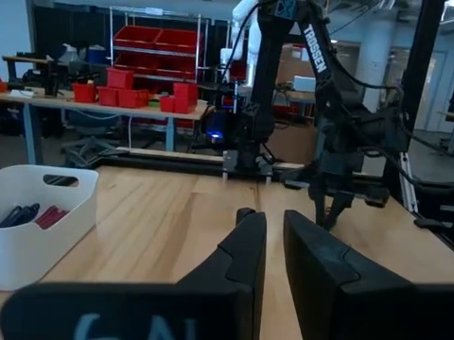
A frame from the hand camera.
tip-to-white bin near (x=24, y=249) offset: left by 261 mm, then down by 139 mm, then forward by 188 mm
